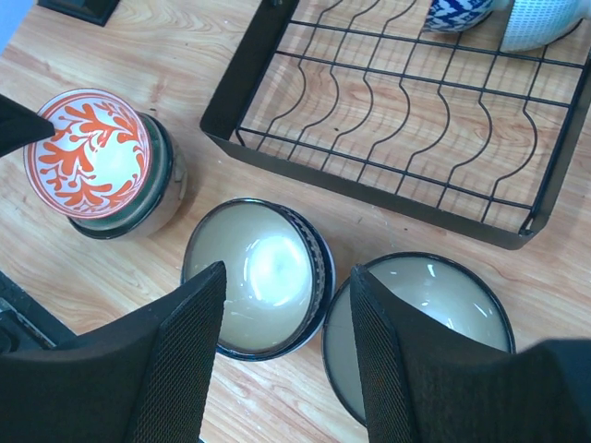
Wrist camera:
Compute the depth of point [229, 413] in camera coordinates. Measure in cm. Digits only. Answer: 35.4
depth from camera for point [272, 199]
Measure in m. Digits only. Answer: 0.396
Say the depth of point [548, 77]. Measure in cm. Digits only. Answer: 31.9
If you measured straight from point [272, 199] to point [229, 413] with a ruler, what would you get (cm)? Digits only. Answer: 20.0
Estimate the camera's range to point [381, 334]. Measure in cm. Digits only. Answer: 8.5
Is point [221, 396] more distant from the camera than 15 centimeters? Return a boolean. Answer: true
